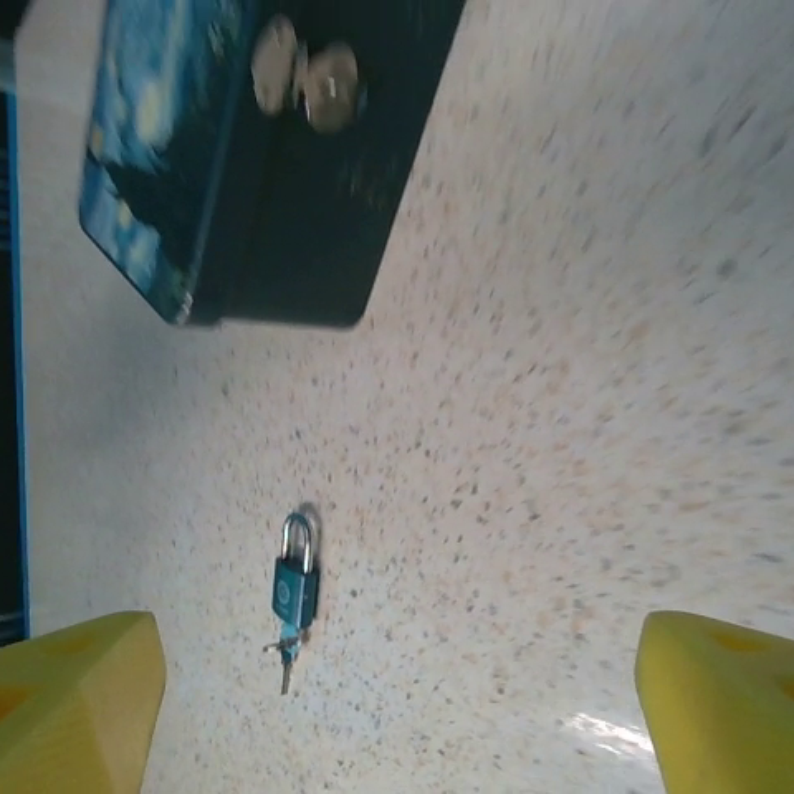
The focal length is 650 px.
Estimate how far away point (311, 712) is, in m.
0.287
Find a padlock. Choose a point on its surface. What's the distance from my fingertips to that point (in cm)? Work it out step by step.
Where the fingertips would meet: pixel (399, 644), depth ≈ 9.3 cm
Padlock: pixel (296, 586), depth ≈ 27.8 cm
Forward = object depth - fingertip depth = 27.8 - 9.3 = 18.5 cm
Right of the fingertips ≈ -4.1 cm
Down from the fingertips ≈ 4.4 cm
Distance = sqrt(forward^2 + right^2 + down^2) = sqrt(18.5^2 + (-4.1)^2 + 4.4^2) = 19.5 cm
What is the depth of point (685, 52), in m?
0.161
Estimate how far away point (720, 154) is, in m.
0.155
